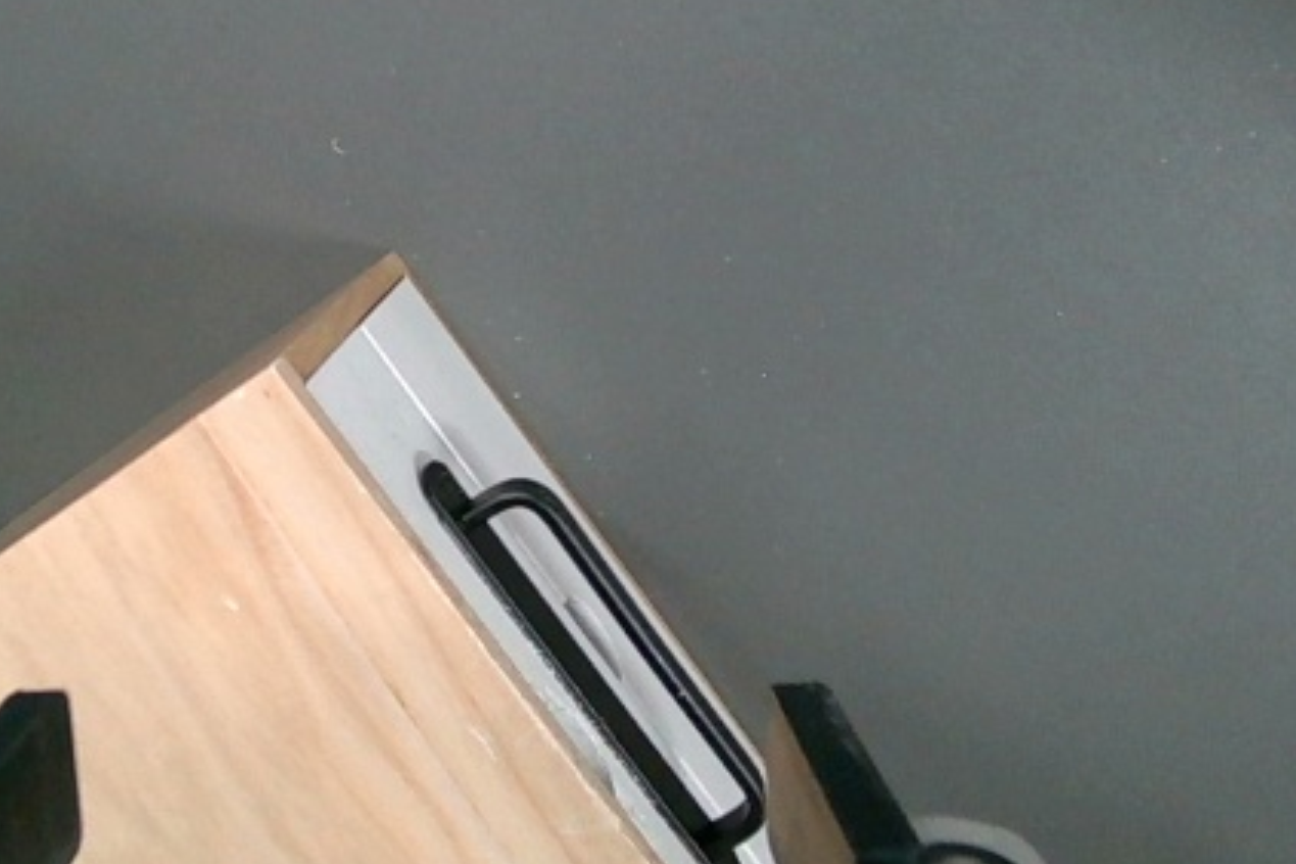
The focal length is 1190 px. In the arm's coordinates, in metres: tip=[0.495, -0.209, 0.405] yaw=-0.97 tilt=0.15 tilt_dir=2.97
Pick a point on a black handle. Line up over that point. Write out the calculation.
Black handle: pixel (467, 516)
Spot straight below the gripper: (565, 280)
Error right in the image ≈ -0.027 m
Error up in the image ≈ -0.058 m
Image right, in the arm's axes = (cos(yaw), sin(yaw)) = (cos(-0.97), sin(-0.97)) = (0.565, -0.825)
Image up, in the arm's axes = (-sin(yaw), cos(yaw)) = (0.825, 0.565)
Move = error right × image right + error up × image up = -0.027 × (0.565, -0.825) + (-0.058) × (0.825, 0.565) = (-0.063, -0.010) m
New position = tip + move = (0.495, -0.209) + (-0.063, -0.010) = (0.432, -0.219) m
Length of the move = √((-0.063)² + (-0.010)²) = 0.064 m
Lined up before moving (within 0.02 m)? 0.064 ≥ 0.02, so no
